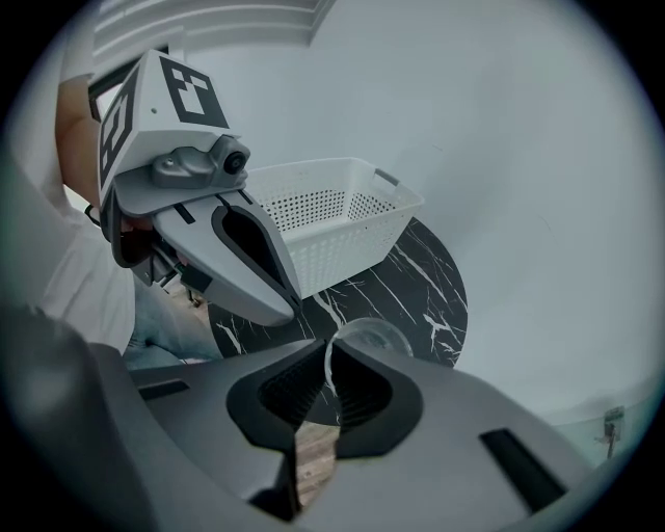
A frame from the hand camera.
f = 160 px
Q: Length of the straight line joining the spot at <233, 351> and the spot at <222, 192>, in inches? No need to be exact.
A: 13 inches.
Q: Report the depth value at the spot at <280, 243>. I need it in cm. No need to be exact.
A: 13 centimetres.
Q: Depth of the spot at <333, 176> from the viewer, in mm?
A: 409 millimetres.
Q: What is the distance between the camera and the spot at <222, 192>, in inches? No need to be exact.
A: 4 inches.
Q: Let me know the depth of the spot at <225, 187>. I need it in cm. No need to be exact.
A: 10 centimetres.
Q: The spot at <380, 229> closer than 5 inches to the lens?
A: Nope.
